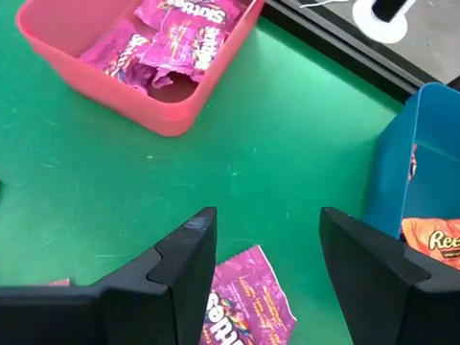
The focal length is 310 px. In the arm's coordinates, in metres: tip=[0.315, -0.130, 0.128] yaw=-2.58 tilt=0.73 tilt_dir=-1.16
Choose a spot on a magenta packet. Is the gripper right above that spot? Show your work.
Magenta packet: at (240, 302)
Where the gripper would land: (238, 259)
Error right in the image ≈ 0.002 m
Error up in the image ≈ -0.029 m
Image right, in the arm's axes = (cos(yaw), sin(yaw)) = (cos(-2.58), sin(-2.58)) = (-0.846, -0.533)
Image up, in the arm's axes = (-sin(yaw), cos(yaw)) = (0.533, -0.846)
Move = error right · image right + error up · image up = 0.002 · (-0.846, -0.533) + (-0.029) · (0.533, -0.846) = (-0.017, 0.023) m
New position = tip + move = (0.315, -0.130) + (-0.017, 0.023) = (0.298, -0.107) m
Length of the move = √((-0.017)² + 0.023²) = 0.029 m
Lined up (within 0.02 m)? 0.029 ≥ 0.02, so no
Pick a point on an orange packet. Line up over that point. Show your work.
Orange packet: at (448, 239)
Where the gripper would land: (238, 259)
Error right in the image ≈ 0.172 m
Error up in the image ≈ 0.018 m
Image right, in the arm's axes = (cos(yaw), sin(yaw)) = (cos(-2.58), sin(-2.58)) = (-0.846, -0.533)
Image up, in the arm's axes = (-sin(yaw), cos(yaw)) = (0.533, -0.846)
Move = error right · image right + error up · image up = 0.172 · (-0.846, -0.533) + 0.018 · (0.533, -0.846) = (-0.136, -0.107) m
New position = tip + move = (0.315, -0.130) + (-0.136, -0.107) = (0.179, -0.237) m
Length of the move = √((-0.136)² + (-0.107)²) = 0.173 m
Lined up before the move (within 0.02 m)? 0.173 ≥ 0.02, so no
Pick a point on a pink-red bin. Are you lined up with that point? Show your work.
Pink-red bin: at (132, 94)
Where the gripper would land: (238, 259)
Error right in the image ≈ -0.076 m
Error up in the image ≈ 0.095 m
Image right, in the arm's axes = (cos(yaw), sin(yaw)) = (cos(-2.58), sin(-2.58)) = (-0.846, -0.533)
Image up, in the arm's axes = (-sin(yaw), cos(yaw)) = (0.533, -0.846)
Move = error right · image right + error up · image up = -0.076 · (-0.846, -0.533) + 0.095 · (0.533, -0.846) = (0.115, -0.040) m
New position = tip + move = (0.315, -0.130) + (0.115, -0.040) = (0.430, -0.170) m
Length of the move = √(0.115² + (-0.040)²) = 0.122 m
Lined up (within 0.02 m)? 0.122 ≥ 0.02, so no
